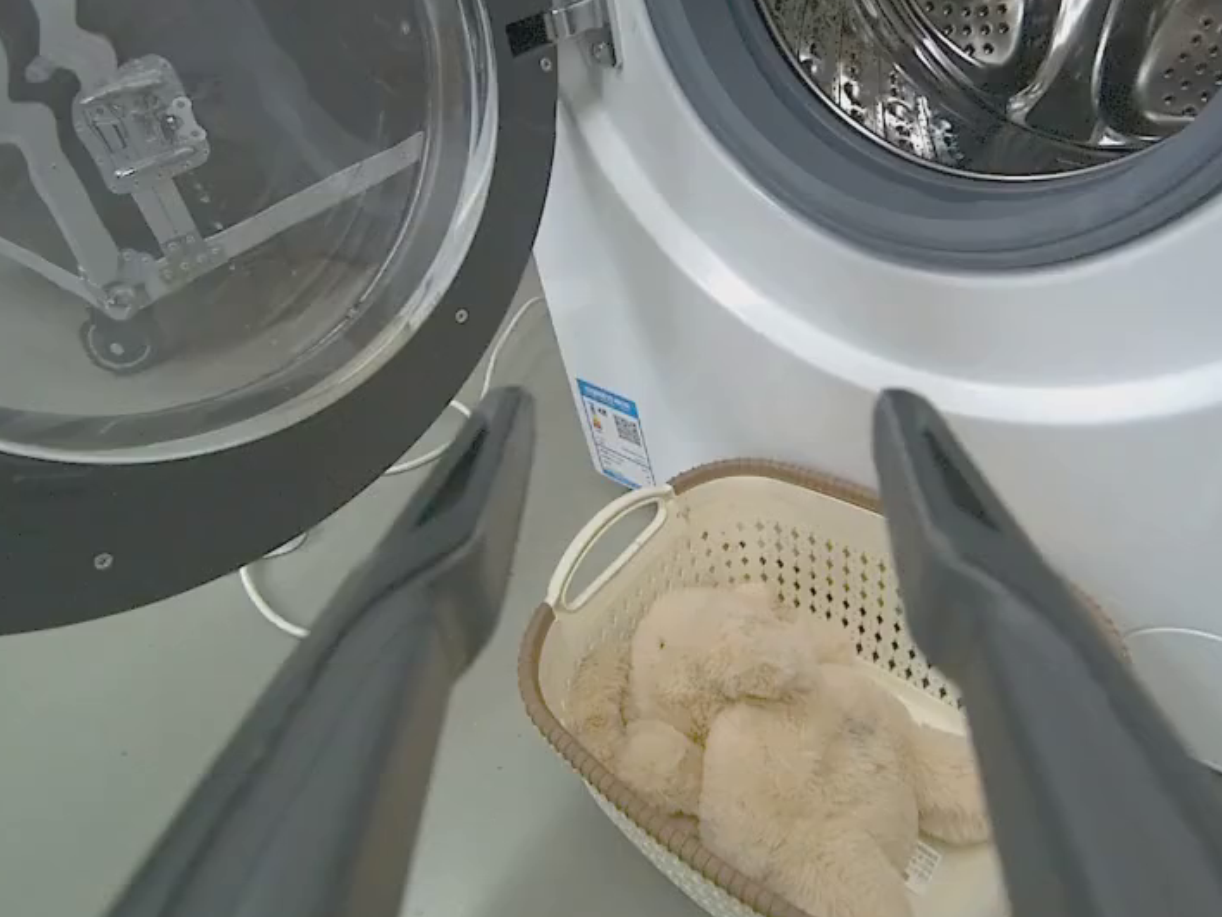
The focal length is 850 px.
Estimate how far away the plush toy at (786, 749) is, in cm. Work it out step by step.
True span ≈ 19.6 cm
Edge pixels: (636, 630), (911, 847)
Span in the image = √((911 - 636)² + (847 - 630)²) = 350 px
Distance from the camera = focal length · true span / span in the image = 850 · 19.6 / 350 = 47.6 cm
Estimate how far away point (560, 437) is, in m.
0.879
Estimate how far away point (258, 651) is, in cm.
71.5
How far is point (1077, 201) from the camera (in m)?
0.381
